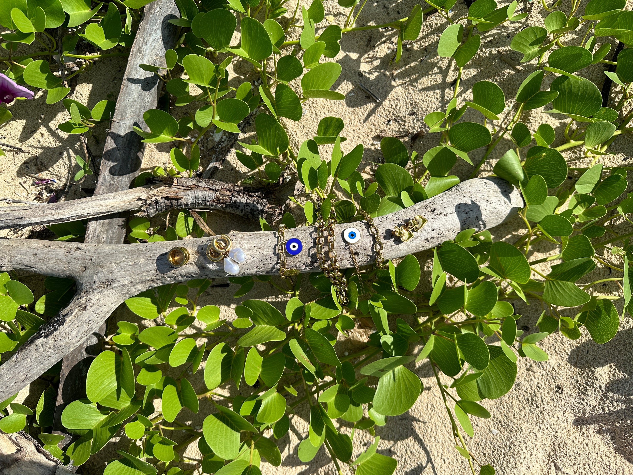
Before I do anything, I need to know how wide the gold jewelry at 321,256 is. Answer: about 1.7 cm
